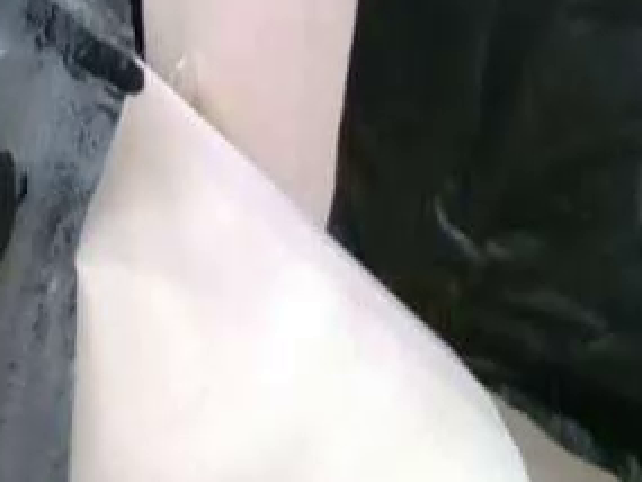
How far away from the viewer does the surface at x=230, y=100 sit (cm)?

The depth is 76.6 centimeters.

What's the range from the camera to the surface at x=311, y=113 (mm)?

642 millimeters or so.

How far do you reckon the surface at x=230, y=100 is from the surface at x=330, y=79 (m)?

0.187 meters or so.

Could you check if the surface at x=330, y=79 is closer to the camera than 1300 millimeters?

yep

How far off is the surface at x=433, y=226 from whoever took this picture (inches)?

Around 16.6 inches.

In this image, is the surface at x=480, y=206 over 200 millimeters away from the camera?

yep

